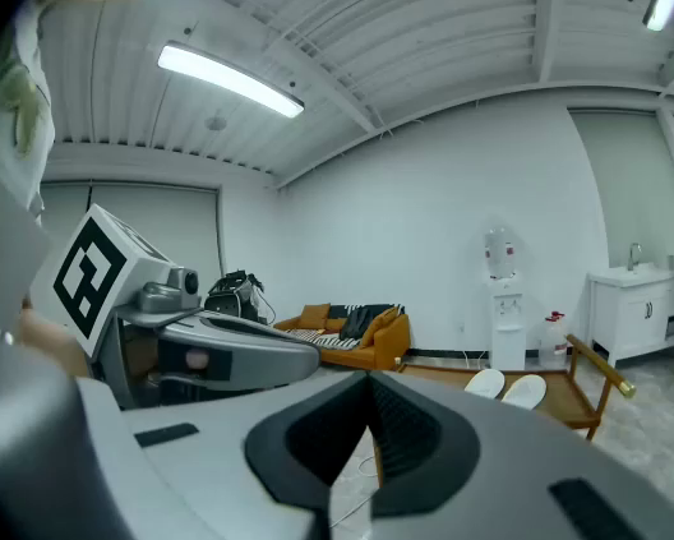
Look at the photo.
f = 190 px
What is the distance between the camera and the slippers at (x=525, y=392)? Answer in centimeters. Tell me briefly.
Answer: The slippers at (x=525, y=392) sits 32.9 centimeters from the camera.
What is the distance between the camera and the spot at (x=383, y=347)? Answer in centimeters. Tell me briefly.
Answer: The spot at (x=383, y=347) sits 155.9 centimeters from the camera.
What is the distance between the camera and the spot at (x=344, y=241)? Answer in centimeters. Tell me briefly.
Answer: The spot at (x=344, y=241) sits 252.7 centimeters from the camera.
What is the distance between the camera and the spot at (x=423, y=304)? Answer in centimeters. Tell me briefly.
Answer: The spot at (x=423, y=304) sits 191.0 centimeters from the camera.
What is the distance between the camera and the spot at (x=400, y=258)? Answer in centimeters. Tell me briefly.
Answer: The spot at (x=400, y=258) sits 205.0 centimeters from the camera.
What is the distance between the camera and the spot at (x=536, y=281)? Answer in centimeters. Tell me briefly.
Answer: The spot at (x=536, y=281) sits 116.4 centimeters from the camera.
